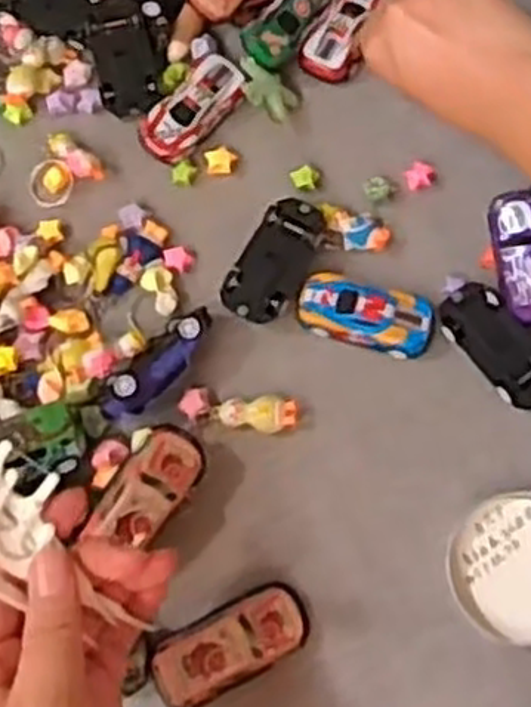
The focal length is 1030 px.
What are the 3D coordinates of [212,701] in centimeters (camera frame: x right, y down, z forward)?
(-2.1, 14.2, 45.1)

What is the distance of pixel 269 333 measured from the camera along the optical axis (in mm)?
501

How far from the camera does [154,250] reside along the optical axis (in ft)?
1.677

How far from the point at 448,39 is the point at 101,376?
22.1 cm

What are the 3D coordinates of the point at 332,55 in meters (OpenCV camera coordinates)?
(0.035, -0.159, 0.537)

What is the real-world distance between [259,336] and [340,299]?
0.043 meters

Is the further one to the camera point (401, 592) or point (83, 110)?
point (83, 110)

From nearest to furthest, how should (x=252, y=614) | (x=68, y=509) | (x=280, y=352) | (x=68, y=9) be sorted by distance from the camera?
1. (x=68, y=509)
2. (x=252, y=614)
3. (x=280, y=352)
4. (x=68, y=9)

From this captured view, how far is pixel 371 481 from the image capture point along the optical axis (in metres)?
0.477

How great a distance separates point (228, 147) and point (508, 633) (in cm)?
27.1

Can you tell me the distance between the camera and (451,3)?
1.498ft

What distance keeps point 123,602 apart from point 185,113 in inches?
9.76

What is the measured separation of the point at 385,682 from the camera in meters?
0.455

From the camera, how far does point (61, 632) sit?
0.366 meters

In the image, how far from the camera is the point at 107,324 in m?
0.509

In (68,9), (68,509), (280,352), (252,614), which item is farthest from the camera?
(68,9)

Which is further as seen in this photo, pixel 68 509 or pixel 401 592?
pixel 401 592

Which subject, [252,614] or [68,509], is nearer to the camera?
[68,509]

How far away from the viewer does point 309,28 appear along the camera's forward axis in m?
0.541

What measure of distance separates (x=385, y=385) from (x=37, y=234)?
18.6 centimetres

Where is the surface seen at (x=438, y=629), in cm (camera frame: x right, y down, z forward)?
(7.5, 11.8, 45.8)

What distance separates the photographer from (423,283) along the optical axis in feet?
1.676

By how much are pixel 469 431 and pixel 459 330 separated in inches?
1.85
